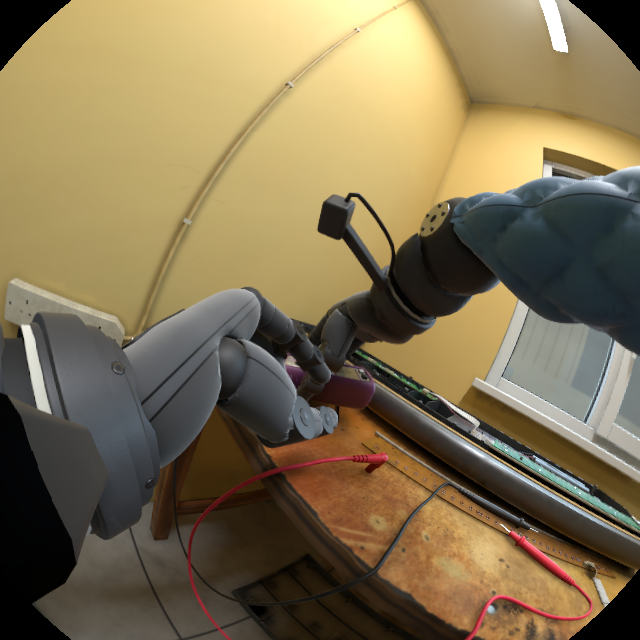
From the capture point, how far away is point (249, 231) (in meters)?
0.498

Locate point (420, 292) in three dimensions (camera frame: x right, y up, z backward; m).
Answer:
(0.071, 0.019, -0.161)

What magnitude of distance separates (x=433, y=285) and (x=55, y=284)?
0.578 metres

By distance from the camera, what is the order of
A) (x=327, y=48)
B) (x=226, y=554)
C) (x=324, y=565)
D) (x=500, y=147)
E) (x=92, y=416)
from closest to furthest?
(x=92, y=416) < (x=327, y=48) < (x=226, y=554) < (x=324, y=565) < (x=500, y=147)

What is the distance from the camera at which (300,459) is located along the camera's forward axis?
17.3 cm

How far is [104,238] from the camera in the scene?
302 millimetres

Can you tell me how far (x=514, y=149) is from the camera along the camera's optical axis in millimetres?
704

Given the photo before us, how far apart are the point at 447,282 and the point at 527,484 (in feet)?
0.910

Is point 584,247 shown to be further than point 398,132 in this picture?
No

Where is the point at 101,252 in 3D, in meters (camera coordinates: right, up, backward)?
(-0.399, 0.123, -0.307)

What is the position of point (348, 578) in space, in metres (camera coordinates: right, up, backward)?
(0.017, -0.152, -0.085)

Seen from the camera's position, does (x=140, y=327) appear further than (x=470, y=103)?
No

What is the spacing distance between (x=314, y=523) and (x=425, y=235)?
0.649ft

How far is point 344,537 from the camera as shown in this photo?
106 millimetres

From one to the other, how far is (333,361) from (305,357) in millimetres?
60

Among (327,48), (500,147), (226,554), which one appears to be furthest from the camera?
(500,147)

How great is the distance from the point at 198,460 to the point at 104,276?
0.617m

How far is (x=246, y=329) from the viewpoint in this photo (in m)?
0.105

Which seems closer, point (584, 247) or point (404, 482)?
point (584, 247)

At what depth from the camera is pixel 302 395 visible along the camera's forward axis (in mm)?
244

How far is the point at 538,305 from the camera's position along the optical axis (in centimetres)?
7.9

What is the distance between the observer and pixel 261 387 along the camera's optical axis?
0.281 feet

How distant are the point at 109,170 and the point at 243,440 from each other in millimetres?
482
